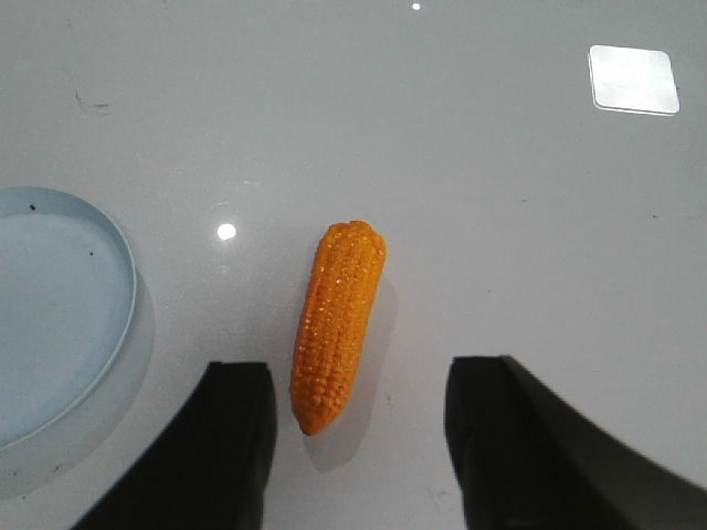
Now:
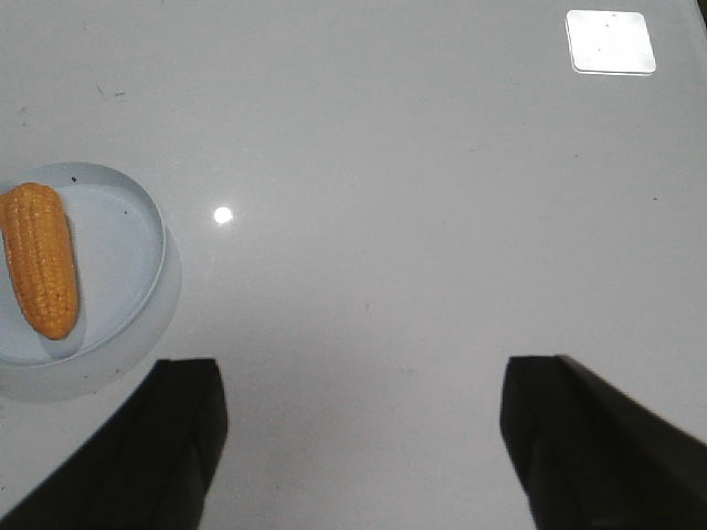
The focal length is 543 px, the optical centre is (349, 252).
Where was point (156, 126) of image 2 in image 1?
[140, 147]
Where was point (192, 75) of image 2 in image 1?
[189, 88]
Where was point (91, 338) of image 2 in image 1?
[29, 419]
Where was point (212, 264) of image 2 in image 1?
[193, 326]
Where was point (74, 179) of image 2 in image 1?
[33, 207]
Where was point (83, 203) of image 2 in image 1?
[41, 239]
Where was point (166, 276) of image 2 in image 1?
[133, 339]
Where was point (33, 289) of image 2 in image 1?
out of view
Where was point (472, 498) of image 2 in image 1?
out of view
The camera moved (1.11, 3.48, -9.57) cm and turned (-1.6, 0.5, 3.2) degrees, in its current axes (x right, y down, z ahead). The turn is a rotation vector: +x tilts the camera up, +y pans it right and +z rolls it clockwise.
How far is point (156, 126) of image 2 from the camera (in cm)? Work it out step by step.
Match in image 1: (140, 147)
Lens distortion: small
Corrected for the turn = (140, 147) rotated by (1.6, -0.5, -3.2) degrees = (127, 143)
Parallax in x = 127 - 156 = -29 px
Pixels from centre = 127 - 349 = -222 px
Depth = (focal length × move right - pixels from centre × move ahead) / parallax = (543 × 1.11 - (-222) × (-9.57)) / (-29) = (602.73 - 2124.54) / (-29) = -1521.81 / (-29) = 52.5 cm
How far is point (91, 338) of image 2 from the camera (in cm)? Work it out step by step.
Match in image 1: (29, 419)
Lens distortion: small
Corrected for the turn = (29, 419) rotated by (1.6, -0.5, -3.2) degrees = (35, 421)
Parallax in y = 421 - 338 = 83 px
Pixels from centre = 421 - 252 = 169 px
Depth = (focal length × move down - pixels from centre × move ahead) / parallax = (543 × 3.48 - 169 × (-9.57)) / 83 = (1889.64 - (-1617.33)) / 83 = 3506.97 / 83 = 42.3 cm
